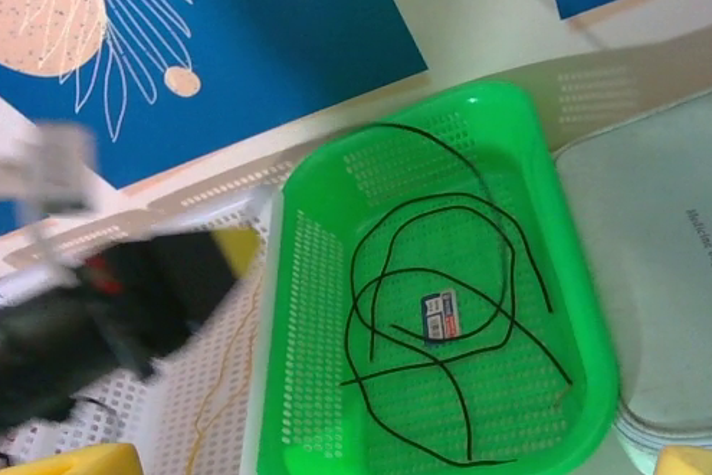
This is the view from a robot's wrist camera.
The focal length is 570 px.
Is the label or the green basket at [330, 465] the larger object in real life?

The green basket.

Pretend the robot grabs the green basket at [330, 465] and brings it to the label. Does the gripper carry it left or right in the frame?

Right.

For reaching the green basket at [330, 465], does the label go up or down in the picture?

Down.

